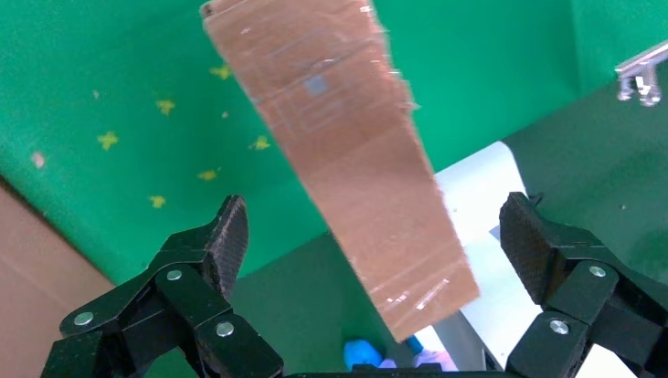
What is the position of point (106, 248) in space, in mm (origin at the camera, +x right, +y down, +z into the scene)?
(-205, 54, 364)

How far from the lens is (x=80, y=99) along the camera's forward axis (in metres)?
0.306

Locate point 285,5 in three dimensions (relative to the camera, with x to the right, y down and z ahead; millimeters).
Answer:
(-15, -58, 125)

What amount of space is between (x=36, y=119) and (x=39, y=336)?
15.9 cm

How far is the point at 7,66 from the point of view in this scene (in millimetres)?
285

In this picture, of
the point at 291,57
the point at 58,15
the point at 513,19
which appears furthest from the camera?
the point at 513,19

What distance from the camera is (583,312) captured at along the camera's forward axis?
0.088 m

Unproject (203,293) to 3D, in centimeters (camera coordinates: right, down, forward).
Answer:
(-3.3, 2.6, 10.1)

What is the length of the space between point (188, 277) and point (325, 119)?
69 millimetres

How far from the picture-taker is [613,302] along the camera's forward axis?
99 millimetres

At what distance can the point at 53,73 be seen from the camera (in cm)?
29.4

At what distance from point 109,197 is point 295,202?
6.44 inches

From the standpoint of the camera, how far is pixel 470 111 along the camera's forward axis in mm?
424

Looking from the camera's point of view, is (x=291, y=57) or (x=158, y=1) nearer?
(x=291, y=57)

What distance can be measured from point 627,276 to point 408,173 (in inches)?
3.09

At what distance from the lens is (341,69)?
5.32 inches

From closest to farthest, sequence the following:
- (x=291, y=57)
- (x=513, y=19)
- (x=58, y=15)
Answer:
(x=291, y=57) < (x=58, y=15) < (x=513, y=19)

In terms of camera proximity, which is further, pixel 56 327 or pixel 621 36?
pixel 621 36

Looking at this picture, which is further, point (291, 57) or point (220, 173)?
point (220, 173)

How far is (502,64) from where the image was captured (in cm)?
40.9

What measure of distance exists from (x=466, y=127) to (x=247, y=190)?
244 mm

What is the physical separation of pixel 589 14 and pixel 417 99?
0.214m

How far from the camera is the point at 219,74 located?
0.324 m
